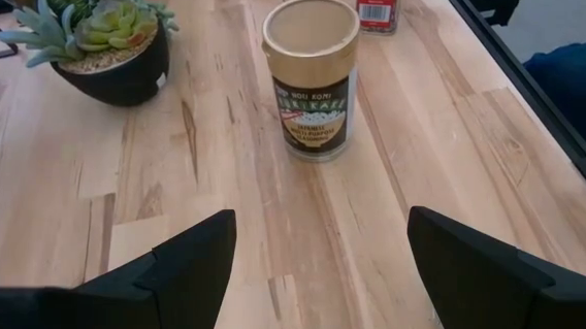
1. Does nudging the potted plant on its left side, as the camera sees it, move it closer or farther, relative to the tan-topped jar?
closer
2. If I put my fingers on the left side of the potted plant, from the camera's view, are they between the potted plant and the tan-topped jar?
no
